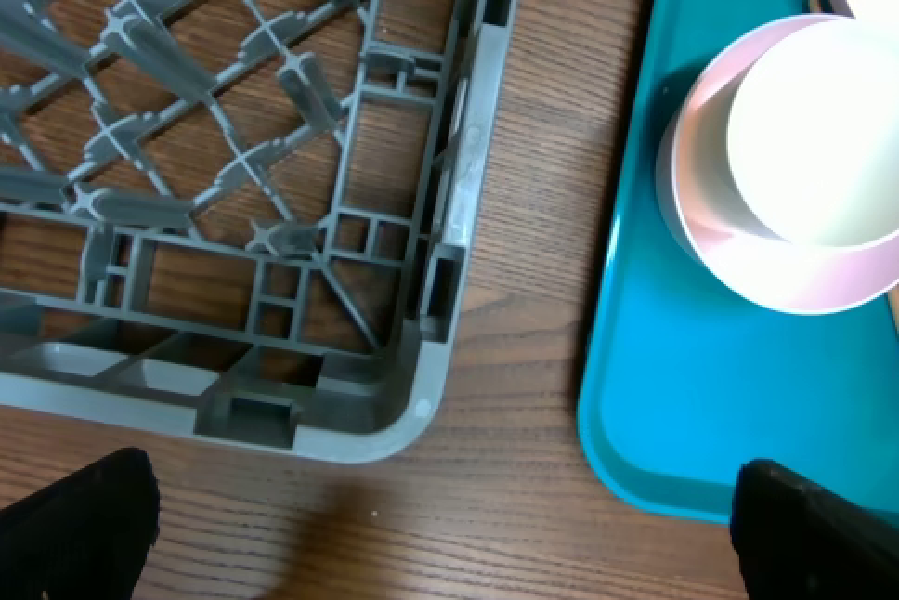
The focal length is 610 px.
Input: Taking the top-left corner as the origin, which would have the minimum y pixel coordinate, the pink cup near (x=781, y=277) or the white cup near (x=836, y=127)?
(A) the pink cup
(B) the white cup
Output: (B)
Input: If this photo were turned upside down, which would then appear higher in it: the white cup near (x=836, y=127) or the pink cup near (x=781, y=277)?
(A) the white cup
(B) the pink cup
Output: (B)
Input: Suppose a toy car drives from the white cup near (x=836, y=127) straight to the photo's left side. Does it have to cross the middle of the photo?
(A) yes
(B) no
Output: (A)
